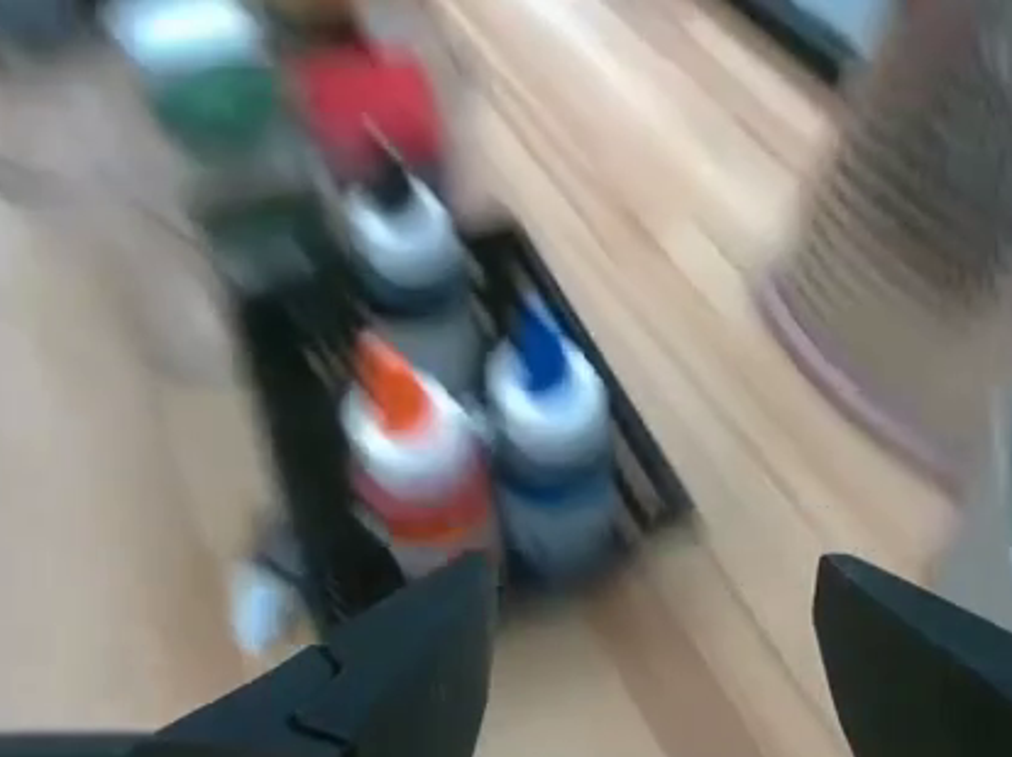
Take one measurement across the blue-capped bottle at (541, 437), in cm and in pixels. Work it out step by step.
Real span ≈ 3.1 cm
Endpoints: (497, 442), (612, 430)
Span in pixels = √((612 − 497)² + (442 − 430)²) = 116 px
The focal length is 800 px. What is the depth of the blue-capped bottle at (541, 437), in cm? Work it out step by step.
Depth = focal length × real span ÷ span in pixels = 800 × 3.1 ÷ 116 = 21.4 cm
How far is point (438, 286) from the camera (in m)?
0.251
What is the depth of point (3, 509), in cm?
29.8
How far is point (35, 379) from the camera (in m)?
0.334
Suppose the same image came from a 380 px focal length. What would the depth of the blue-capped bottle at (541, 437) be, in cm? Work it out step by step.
Depth = focal length × real span ÷ span in pixels = 380 × 3.1 ÷ 116 = 10.2 cm
